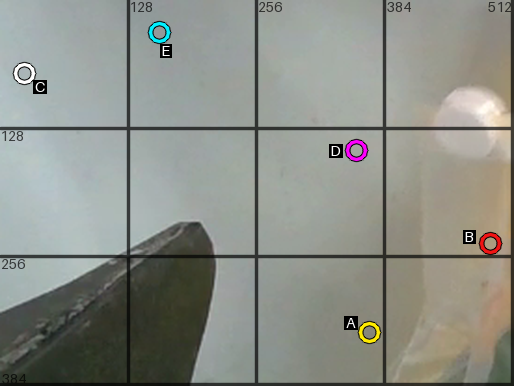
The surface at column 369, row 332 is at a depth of 0.433 m.
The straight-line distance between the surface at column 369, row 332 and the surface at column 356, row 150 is 0.141 m.
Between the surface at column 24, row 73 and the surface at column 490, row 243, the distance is 0.403 m.
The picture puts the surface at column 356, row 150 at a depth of 0.528 m.
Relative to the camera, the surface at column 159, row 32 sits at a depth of 0.587 m.
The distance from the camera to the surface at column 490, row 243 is 0.203 m.
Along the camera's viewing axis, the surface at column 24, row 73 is 0.541 m out.
